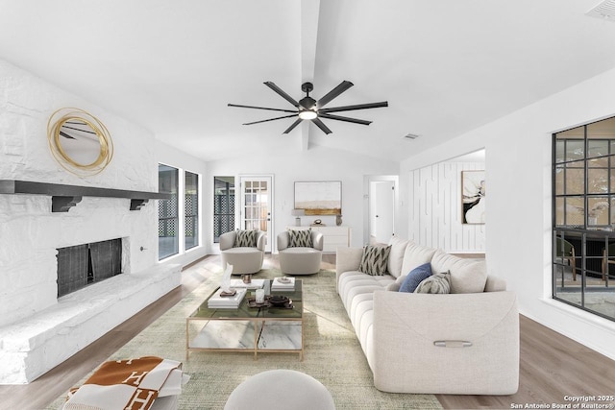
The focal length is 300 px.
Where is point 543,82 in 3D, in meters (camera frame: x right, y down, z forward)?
(2.19, -1.14, 2.74)

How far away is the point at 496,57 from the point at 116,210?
4342mm

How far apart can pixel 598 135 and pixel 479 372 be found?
346 centimetres

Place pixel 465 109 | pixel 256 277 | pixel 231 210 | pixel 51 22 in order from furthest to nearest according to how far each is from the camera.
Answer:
1. pixel 231 210
2. pixel 256 277
3. pixel 465 109
4. pixel 51 22

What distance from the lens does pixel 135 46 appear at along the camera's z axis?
234 cm

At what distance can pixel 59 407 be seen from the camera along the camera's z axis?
1827 millimetres

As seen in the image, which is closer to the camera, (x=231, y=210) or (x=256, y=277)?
(x=256, y=277)

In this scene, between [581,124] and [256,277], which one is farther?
[256,277]

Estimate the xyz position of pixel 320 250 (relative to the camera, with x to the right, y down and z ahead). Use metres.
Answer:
(0.23, 0.80, 5.27)

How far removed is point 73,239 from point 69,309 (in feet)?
2.42

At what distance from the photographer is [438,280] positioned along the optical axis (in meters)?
2.06

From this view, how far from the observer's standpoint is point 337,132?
5.96 metres

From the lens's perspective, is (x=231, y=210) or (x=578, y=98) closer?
(x=578, y=98)

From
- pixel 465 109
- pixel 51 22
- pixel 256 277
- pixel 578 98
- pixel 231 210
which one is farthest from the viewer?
pixel 231 210

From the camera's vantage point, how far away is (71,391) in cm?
143

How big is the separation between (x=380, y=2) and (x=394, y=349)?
2.35 m

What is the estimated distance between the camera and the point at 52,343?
2270mm

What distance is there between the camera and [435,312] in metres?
1.89

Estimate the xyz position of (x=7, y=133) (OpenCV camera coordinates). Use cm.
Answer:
(-240, -57, 237)

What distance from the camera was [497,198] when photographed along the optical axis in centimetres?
379

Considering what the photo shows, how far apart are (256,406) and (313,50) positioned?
259 cm

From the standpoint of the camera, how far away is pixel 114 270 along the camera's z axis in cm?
379

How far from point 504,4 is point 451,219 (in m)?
6.13
